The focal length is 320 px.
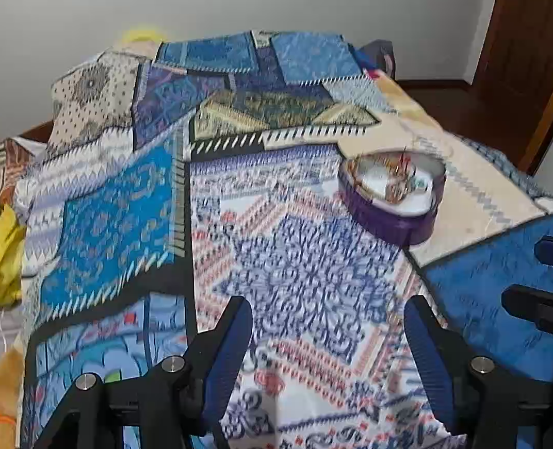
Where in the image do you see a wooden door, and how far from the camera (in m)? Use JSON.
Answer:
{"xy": [550, 9], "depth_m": 0.942}

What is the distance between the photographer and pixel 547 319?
0.097 meters

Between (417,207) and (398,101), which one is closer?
(417,207)

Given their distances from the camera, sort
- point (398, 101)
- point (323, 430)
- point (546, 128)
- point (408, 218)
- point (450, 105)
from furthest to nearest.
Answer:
point (450, 105) → point (546, 128) → point (398, 101) → point (408, 218) → point (323, 430)

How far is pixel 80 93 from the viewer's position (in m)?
0.511

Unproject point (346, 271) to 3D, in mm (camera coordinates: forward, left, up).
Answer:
(235, -53, -36)

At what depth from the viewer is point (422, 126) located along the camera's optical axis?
38.5 cm

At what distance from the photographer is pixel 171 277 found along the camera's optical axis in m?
0.222

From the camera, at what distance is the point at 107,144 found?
46.7 cm

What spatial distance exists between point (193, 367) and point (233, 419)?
9.7 centimetres

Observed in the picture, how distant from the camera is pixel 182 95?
1.771 ft

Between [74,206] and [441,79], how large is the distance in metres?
2.238

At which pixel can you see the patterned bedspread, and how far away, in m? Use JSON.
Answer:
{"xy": [276, 251], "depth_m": 0.258}

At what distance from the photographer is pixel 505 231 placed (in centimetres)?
22.7

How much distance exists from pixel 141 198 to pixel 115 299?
109 mm

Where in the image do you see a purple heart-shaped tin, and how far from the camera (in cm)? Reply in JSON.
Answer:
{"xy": [393, 197], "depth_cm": 25.5}

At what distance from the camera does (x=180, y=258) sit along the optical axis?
0.787 feet

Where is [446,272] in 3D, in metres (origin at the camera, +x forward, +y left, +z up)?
(0.217, -0.129, -0.038)

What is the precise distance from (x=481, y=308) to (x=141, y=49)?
817 millimetres
